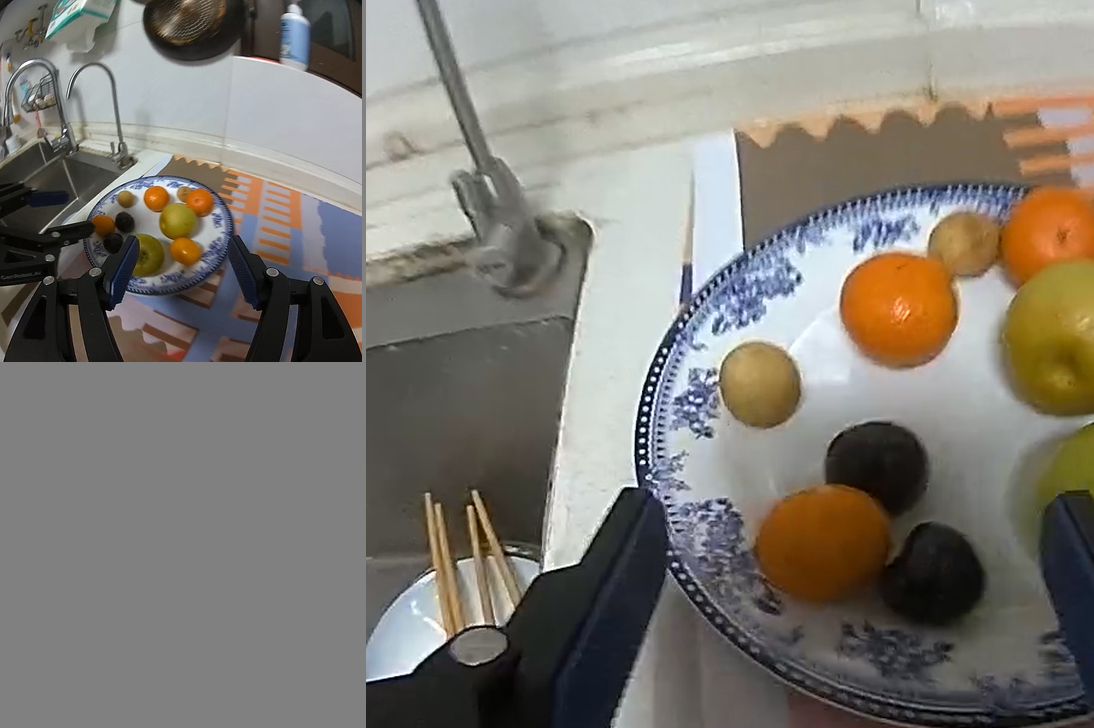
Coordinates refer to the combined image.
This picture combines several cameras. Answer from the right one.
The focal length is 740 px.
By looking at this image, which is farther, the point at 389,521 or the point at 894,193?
the point at 389,521

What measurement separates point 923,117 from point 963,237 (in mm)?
123

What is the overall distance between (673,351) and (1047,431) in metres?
0.13

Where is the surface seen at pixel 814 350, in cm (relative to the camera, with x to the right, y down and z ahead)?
(3.0, -0.5, 26.2)

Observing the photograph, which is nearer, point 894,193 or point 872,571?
point 872,571

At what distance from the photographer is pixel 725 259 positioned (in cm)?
31.3

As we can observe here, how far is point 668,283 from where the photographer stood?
0.31 meters

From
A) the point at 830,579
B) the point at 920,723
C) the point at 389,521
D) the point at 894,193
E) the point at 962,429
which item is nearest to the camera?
the point at 920,723

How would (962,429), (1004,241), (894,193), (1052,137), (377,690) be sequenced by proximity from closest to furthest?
(377,690)
(962,429)
(1004,241)
(894,193)
(1052,137)

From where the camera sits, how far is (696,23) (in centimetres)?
36.2

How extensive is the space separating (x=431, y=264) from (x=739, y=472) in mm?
238

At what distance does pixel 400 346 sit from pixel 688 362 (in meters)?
0.18

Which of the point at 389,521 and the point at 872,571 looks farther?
the point at 389,521

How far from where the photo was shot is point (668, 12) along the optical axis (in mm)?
358

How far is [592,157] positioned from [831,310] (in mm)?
195

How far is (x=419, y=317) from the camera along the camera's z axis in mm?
354

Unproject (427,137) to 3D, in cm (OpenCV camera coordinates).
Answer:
(-18.0, -12.6, 39.0)

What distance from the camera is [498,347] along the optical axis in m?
0.35

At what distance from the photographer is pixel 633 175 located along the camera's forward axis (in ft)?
1.23

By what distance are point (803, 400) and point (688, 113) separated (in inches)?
8.12

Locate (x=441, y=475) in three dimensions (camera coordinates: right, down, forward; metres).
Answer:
(-0.173, 0.067, 0.415)

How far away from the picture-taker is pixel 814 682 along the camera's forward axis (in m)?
0.17

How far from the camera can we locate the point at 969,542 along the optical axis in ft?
0.60
